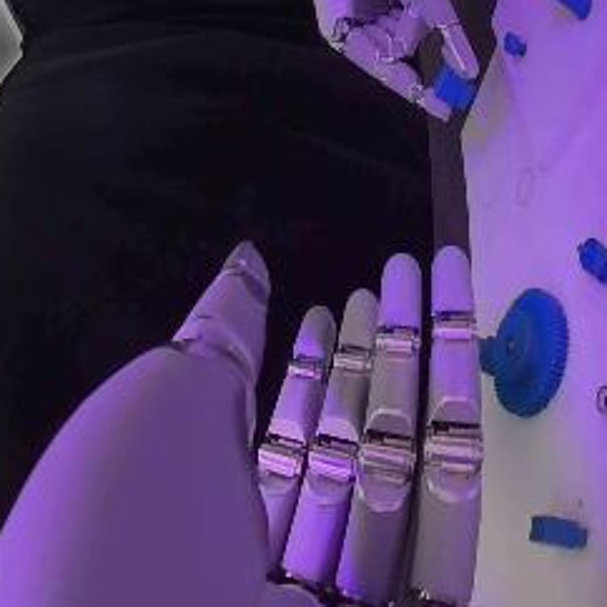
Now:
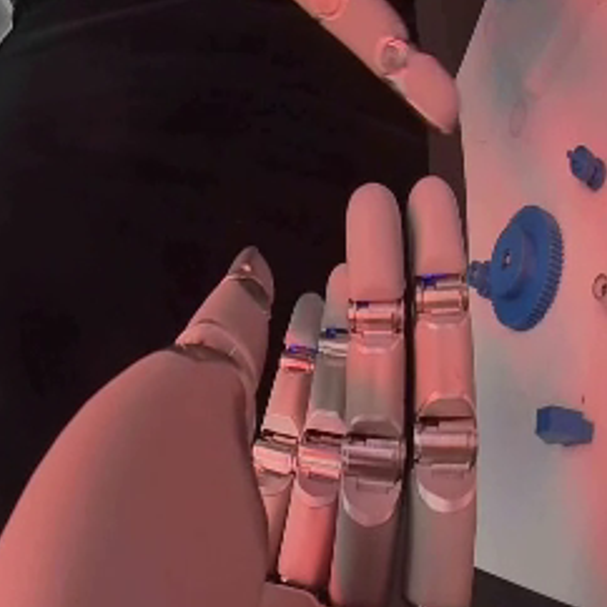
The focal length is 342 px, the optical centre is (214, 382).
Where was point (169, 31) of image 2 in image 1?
[176, 67]
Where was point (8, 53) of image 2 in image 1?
[17, 83]
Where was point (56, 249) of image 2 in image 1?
[59, 285]
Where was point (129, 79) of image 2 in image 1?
[135, 114]
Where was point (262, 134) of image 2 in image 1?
[266, 176]
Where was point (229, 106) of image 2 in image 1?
[234, 146]
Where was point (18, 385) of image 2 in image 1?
[18, 420]
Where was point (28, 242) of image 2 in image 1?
[31, 276]
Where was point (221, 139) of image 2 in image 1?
[226, 180]
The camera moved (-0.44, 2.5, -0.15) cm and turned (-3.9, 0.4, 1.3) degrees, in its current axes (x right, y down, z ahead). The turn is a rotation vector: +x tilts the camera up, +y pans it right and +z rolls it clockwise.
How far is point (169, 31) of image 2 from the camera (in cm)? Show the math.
In image 1: (176, 67)
Lens distortion: too large to triangulate
Depth: about 83.0 cm
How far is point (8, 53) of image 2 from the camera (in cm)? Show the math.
In image 1: (17, 83)
Lens distortion: too large to triangulate
Depth: about 99.3 cm
